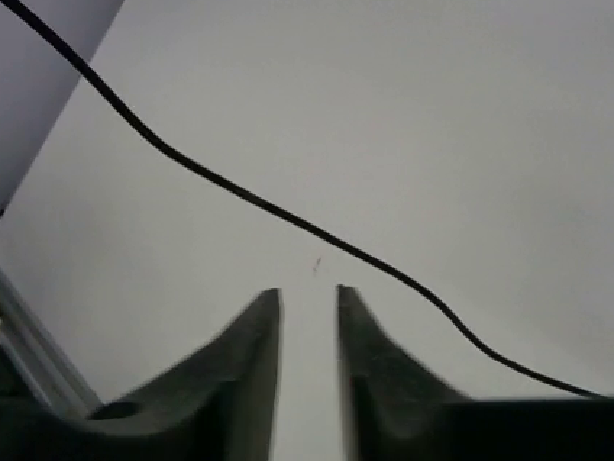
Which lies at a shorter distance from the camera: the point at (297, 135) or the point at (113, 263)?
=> the point at (297, 135)
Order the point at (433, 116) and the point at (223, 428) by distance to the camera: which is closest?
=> the point at (223, 428)
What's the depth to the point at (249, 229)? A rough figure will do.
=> 430 mm
